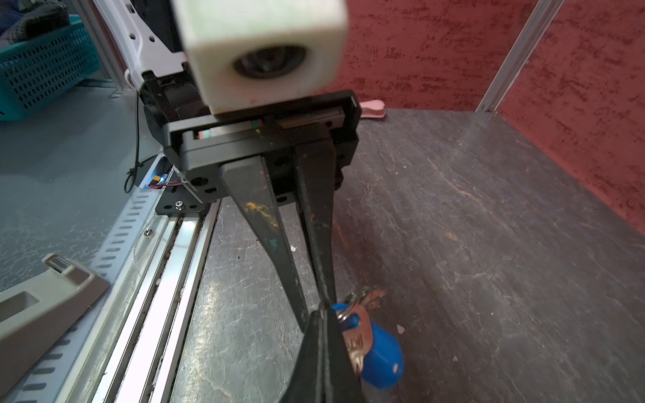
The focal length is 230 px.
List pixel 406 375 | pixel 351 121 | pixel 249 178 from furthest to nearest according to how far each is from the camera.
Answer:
pixel 406 375
pixel 351 121
pixel 249 178

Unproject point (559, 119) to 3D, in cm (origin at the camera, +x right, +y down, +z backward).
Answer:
(56.5, -17.1, -52.7)

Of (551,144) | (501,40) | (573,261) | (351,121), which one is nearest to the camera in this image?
(351,121)

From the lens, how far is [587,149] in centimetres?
48.0

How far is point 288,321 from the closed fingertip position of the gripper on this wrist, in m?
0.18

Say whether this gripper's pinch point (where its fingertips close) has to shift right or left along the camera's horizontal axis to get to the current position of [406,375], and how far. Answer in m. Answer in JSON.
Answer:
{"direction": "right", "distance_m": 0.089}

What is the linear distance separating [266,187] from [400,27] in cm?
62.9

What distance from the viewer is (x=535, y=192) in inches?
17.21

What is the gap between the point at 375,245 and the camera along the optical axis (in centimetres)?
32.8

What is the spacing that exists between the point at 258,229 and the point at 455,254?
0.33m

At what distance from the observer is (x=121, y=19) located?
9.50 inches

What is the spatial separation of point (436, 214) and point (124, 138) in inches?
23.29

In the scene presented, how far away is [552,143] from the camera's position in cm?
54.3

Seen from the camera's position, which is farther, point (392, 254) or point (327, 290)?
point (392, 254)

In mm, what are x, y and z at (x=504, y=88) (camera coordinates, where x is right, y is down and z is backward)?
(540, -295, -655)

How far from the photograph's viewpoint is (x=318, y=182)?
109 millimetres

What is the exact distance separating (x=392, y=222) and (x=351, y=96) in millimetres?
269

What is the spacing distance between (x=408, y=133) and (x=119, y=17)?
52.7cm

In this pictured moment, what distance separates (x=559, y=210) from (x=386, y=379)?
20.06 inches

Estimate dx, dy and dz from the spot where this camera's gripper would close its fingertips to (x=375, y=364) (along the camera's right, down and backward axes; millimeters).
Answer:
(25, 20, -8)

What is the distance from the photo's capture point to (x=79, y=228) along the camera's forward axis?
0.30 m

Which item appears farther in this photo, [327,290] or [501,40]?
[501,40]

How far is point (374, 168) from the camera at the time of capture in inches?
17.51

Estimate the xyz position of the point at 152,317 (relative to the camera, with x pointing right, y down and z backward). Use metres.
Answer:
(-0.180, 0.122, -0.246)

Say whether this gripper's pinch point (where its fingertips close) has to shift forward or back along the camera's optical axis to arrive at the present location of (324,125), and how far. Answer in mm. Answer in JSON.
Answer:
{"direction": "forward", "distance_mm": 25}

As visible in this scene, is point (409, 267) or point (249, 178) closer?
point (249, 178)

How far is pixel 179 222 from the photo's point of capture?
1.079ft
